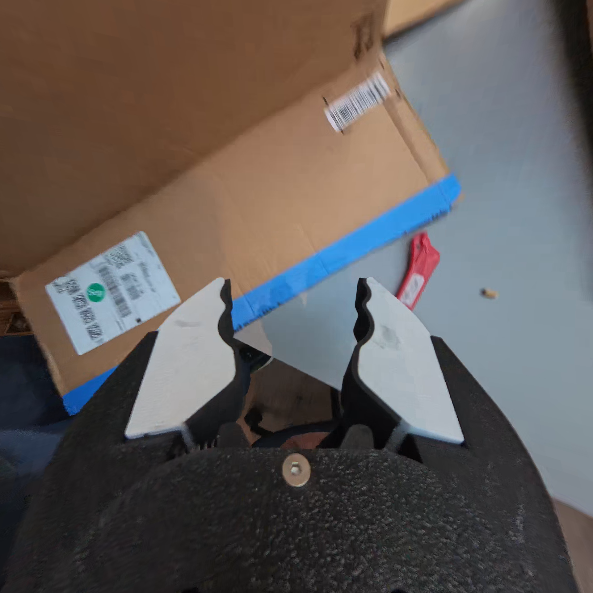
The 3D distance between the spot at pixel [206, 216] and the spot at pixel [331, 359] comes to 24 centimetres.
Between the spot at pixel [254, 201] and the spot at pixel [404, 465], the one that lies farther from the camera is the spot at pixel [254, 201].
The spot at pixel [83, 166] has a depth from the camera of 24 centimetres.
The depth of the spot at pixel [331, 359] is 31 centimetres.
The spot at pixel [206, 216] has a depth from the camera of 31 centimetres.
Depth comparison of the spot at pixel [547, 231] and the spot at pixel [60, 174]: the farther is the spot at pixel [547, 231].
